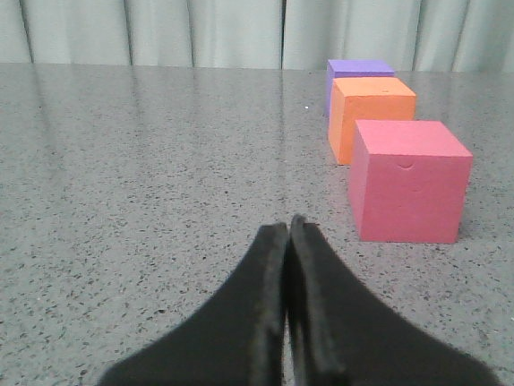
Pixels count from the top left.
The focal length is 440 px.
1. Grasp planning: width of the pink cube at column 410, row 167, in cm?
7.6 cm
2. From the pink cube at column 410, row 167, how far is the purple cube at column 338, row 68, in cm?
22.5 cm
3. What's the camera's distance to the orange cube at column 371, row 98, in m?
0.354 m
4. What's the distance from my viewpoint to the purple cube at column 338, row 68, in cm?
45.4 cm
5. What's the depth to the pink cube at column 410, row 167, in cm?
25.1 cm
